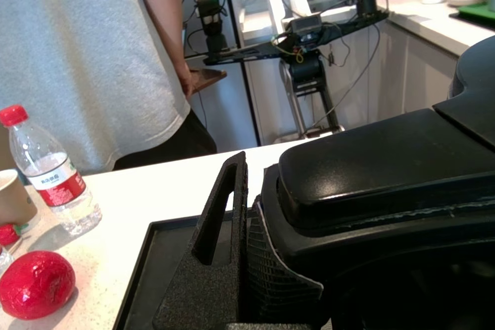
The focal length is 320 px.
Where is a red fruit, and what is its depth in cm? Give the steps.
Location: (36, 284)
Endpoints: (21, 256), (50, 314)
Size in pixels = sqrt((50 - 21)**2 + (314 - 256)**2) = 65 px
Real size ~ 7.6 cm
Depth = focal length * real size / size in pixels = 320 * 7.6 / 65 = 37.4 cm
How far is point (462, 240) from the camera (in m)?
0.063
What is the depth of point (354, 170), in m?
0.070
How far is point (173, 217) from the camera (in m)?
0.508
